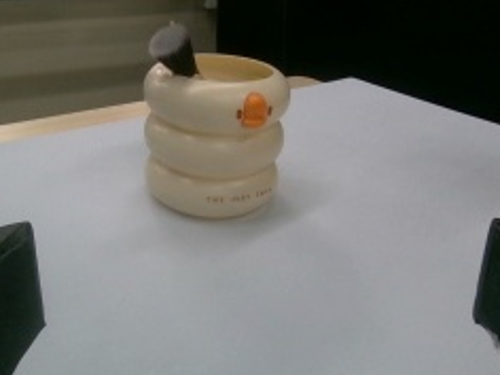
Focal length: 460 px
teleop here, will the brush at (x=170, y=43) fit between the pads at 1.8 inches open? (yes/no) yes
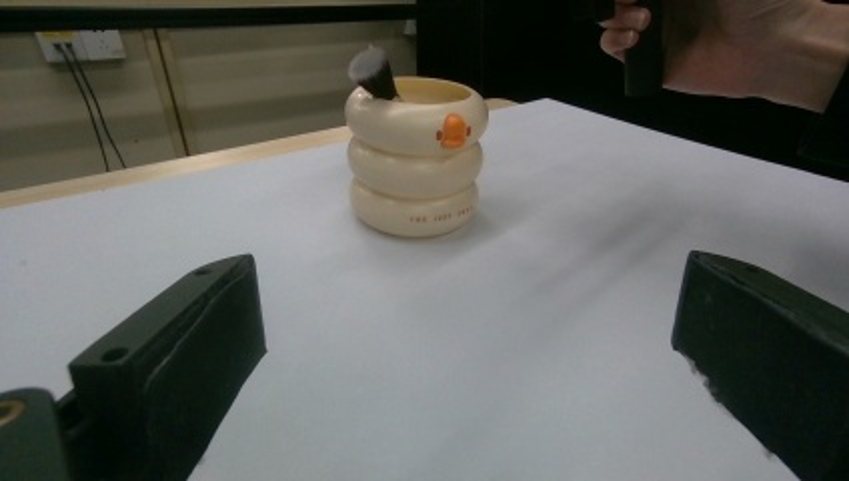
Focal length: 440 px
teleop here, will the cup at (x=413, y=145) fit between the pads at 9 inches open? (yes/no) yes
